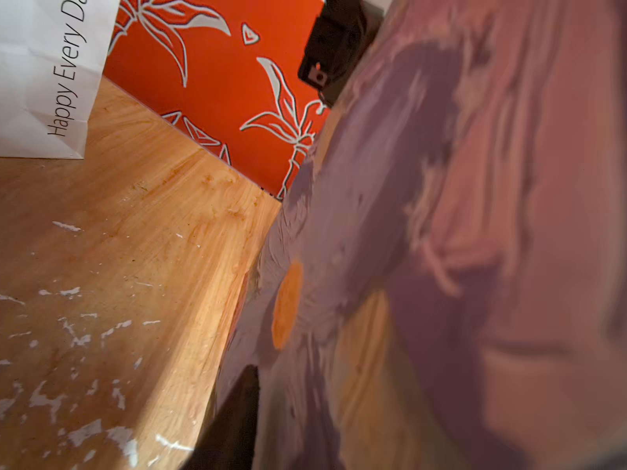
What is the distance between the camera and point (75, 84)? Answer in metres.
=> Around 0.318m
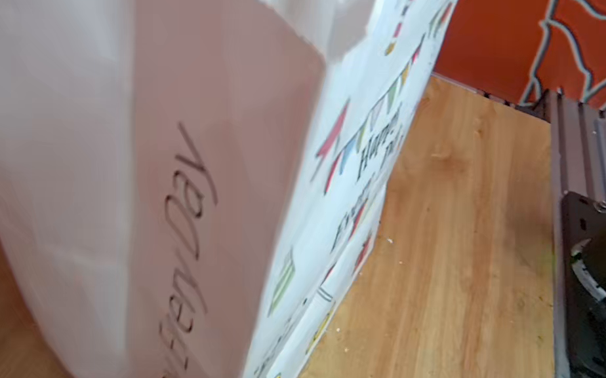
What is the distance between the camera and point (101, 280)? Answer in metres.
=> Around 0.177m
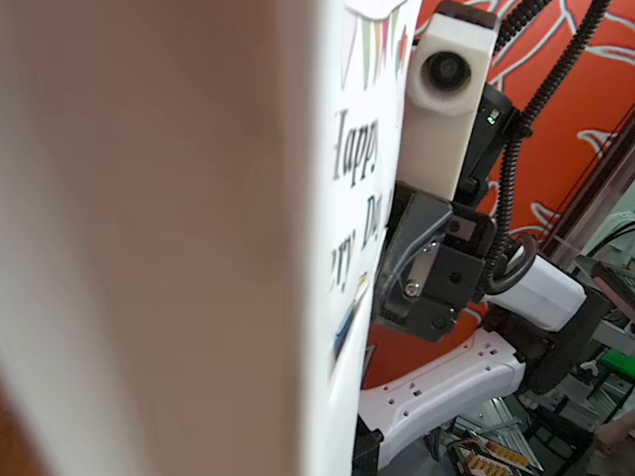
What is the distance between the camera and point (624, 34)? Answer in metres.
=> Around 0.693m
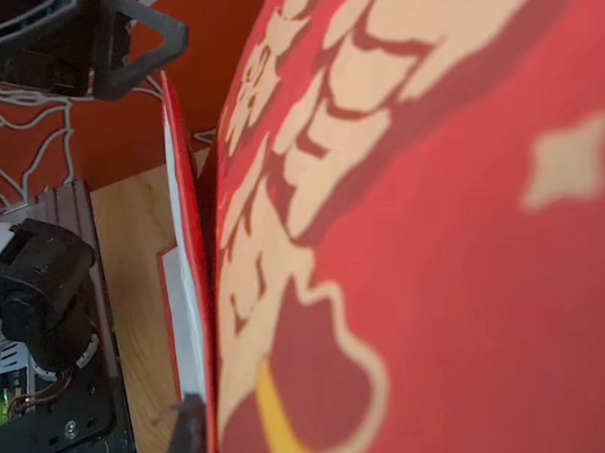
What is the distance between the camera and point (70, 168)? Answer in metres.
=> Around 0.749m
